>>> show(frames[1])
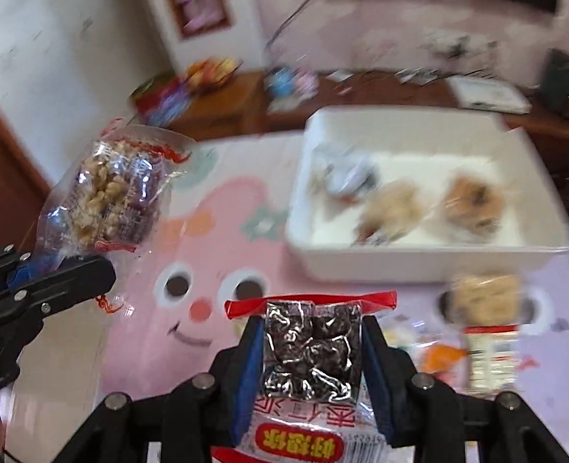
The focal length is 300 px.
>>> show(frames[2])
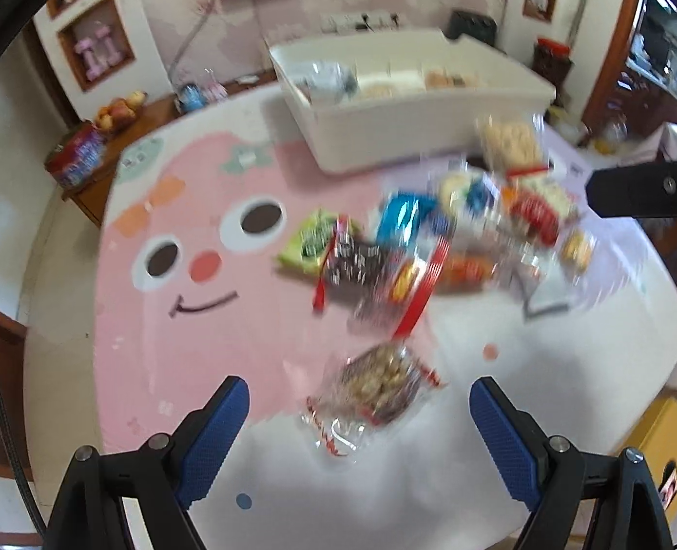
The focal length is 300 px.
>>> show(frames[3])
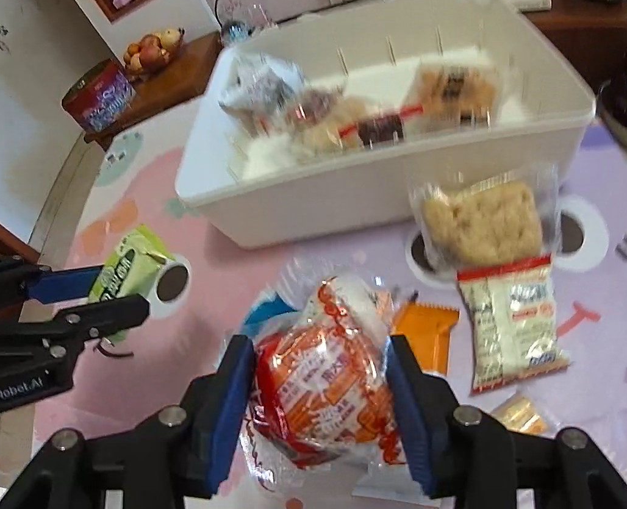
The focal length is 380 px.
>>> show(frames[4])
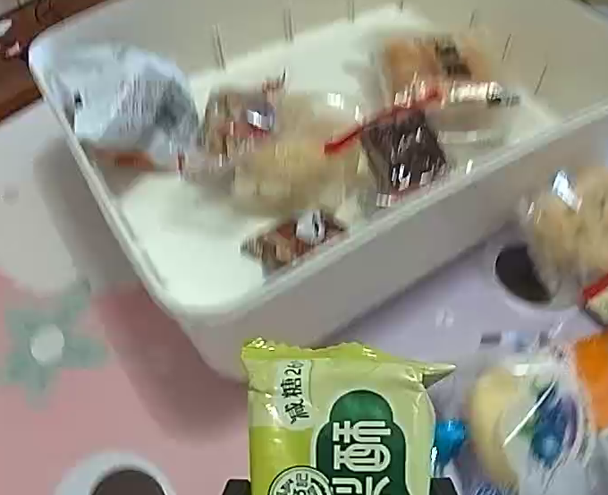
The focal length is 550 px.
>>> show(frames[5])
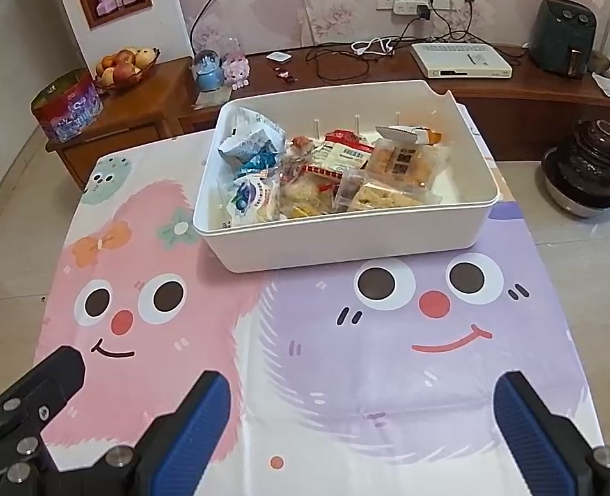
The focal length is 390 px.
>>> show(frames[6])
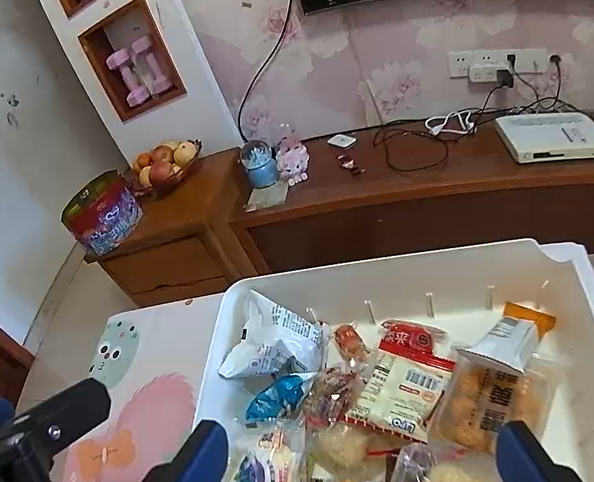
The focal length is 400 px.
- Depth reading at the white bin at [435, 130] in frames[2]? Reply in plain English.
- I'd estimate 0.271m.
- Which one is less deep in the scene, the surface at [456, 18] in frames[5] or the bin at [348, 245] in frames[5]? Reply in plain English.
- The bin at [348, 245] in frames[5] is in front.
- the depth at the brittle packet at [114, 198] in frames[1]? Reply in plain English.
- 0.112m or so.
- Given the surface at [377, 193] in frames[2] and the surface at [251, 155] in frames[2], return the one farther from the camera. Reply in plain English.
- It's the surface at [251, 155] in frames[2].
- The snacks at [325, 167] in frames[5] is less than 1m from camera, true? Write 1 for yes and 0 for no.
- 1
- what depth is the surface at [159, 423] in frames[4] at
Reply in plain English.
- Around 0.246m.
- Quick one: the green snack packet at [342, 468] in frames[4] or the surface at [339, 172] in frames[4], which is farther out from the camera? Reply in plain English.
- the surface at [339, 172] in frames[4]
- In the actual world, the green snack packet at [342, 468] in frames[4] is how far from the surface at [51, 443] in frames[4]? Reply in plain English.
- It's about 0.199m.
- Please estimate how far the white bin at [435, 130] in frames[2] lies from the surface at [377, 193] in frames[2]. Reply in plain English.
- It comes to 0.095m.
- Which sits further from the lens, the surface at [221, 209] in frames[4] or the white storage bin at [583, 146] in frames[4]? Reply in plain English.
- That's the surface at [221, 209] in frames[4].
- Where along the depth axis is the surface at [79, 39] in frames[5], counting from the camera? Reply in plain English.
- The camera is 1.191m from the surface at [79, 39] in frames[5].
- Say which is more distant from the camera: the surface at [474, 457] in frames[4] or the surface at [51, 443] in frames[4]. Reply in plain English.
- The surface at [51, 443] in frames[4], I'd say.
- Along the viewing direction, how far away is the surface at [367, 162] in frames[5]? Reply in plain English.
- Looks like 0.470m.
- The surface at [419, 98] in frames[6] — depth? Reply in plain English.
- Somewhere near 1.225m.
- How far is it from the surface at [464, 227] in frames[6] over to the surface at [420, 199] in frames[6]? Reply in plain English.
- I'd say 0.173m.
